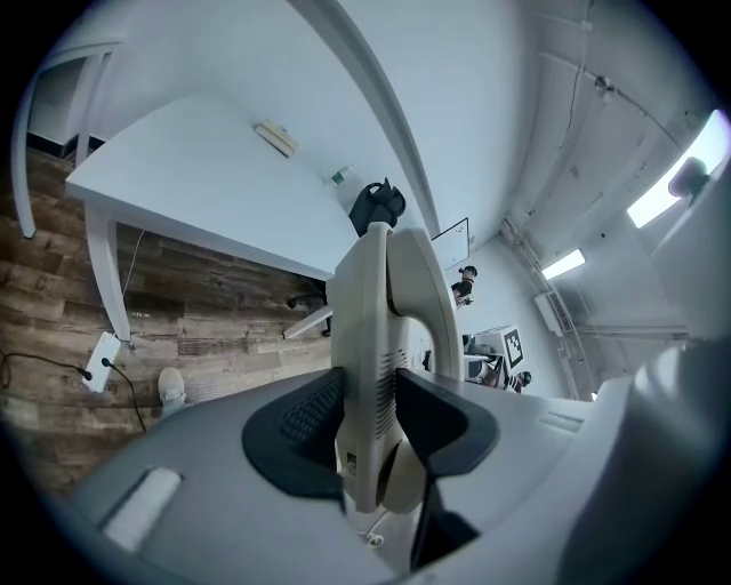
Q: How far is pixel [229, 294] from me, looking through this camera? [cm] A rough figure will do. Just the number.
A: 86
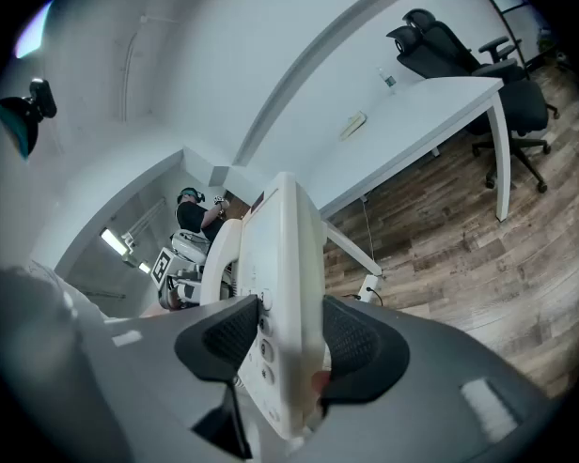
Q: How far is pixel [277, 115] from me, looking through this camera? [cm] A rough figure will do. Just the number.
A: 124
